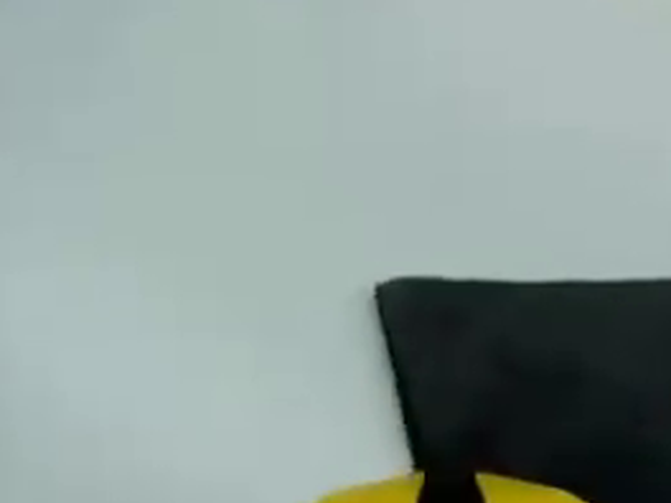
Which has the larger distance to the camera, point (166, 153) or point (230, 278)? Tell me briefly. That's point (166, 153).
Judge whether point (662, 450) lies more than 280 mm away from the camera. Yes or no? no
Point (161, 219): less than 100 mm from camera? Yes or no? no
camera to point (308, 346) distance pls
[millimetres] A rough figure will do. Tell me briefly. Close to 155 mm.
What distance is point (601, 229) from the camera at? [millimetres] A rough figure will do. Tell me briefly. I'd say 204 mm.
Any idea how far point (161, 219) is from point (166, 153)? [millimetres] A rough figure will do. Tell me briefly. It comes to 43 mm.
